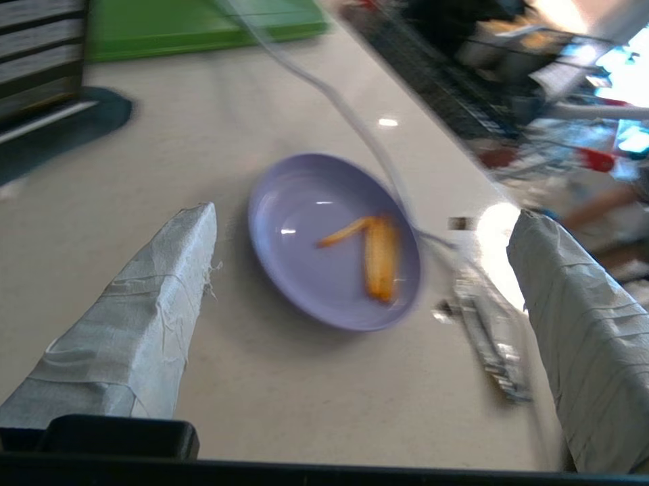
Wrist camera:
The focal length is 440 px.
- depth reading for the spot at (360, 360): 41 cm
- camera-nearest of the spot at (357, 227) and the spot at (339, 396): the spot at (339, 396)
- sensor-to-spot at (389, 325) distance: 42 cm
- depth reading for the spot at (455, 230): 58 cm
